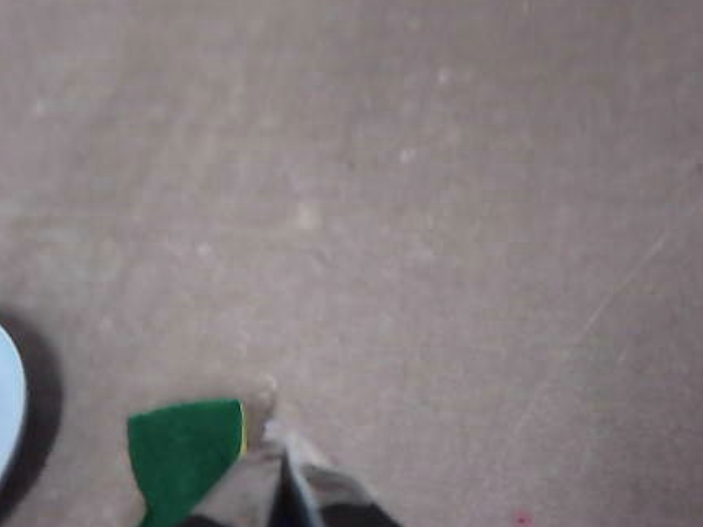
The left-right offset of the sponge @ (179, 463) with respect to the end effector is 0.056 m to the left.
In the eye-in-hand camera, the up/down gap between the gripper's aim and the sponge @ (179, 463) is 0.148 m down.
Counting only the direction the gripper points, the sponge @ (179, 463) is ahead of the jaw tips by 0.221 m.
